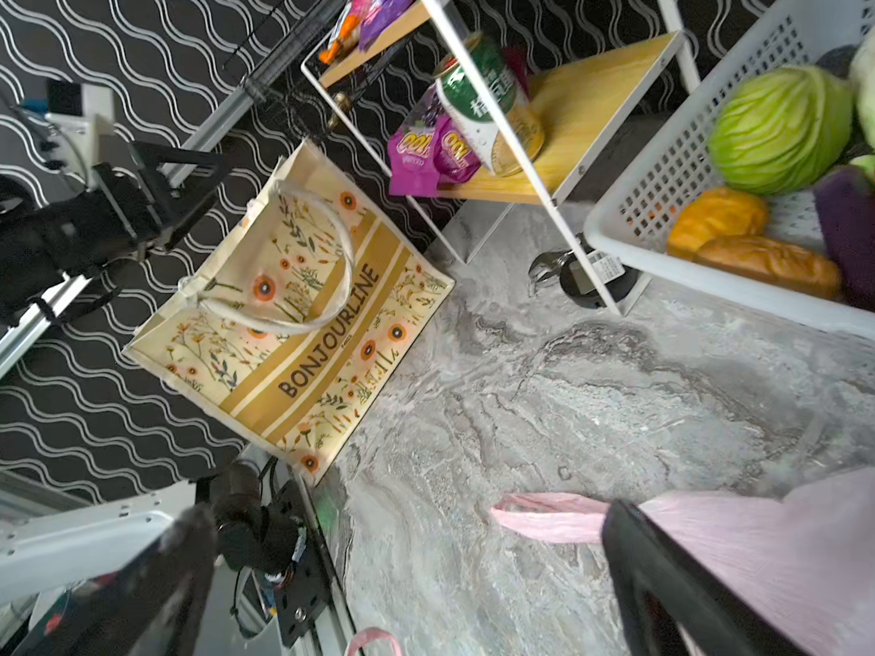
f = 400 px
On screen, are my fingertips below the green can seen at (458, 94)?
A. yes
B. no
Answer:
A
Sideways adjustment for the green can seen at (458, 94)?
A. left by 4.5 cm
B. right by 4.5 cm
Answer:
B
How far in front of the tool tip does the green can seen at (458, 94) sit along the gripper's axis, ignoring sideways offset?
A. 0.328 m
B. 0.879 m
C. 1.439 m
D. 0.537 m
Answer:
A
